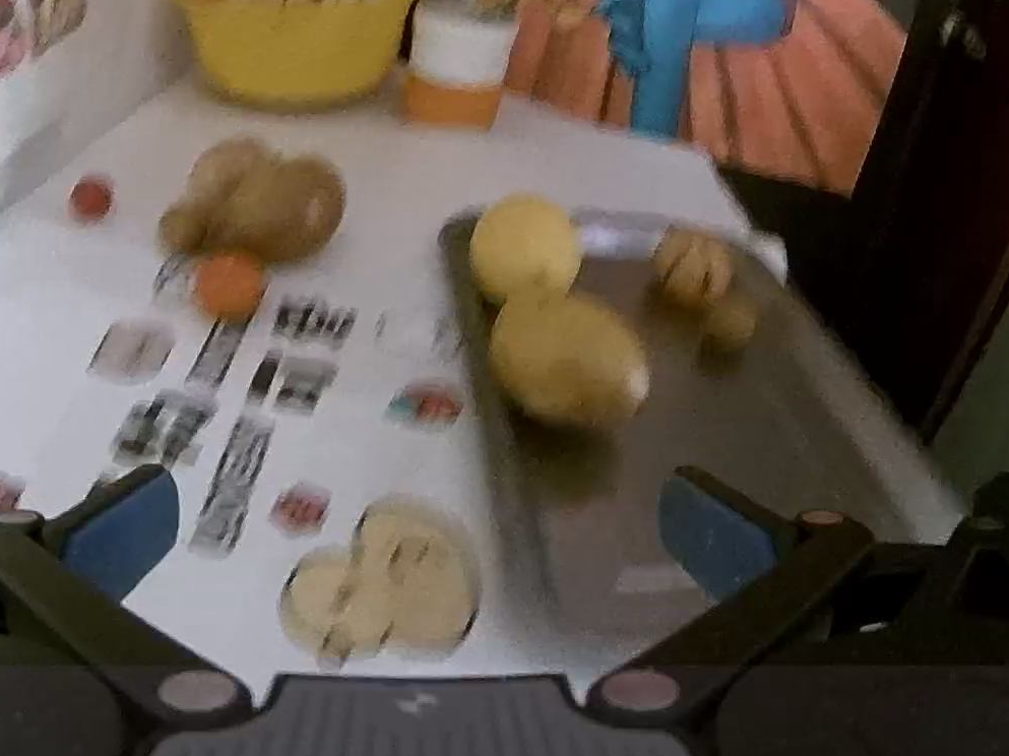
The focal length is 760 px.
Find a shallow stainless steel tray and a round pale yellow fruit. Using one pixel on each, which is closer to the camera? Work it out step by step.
Shallow stainless steel tray: at (765, 421), depth: about 32.2 cm
Round pale yellow fruit: at (527, 242), depth: about 35.9 cm
Comparison: 32.2 < 35.9
Closer: shallow stainless steel tray
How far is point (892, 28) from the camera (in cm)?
81.6
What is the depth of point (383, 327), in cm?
35.0
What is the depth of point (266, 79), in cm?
54.6
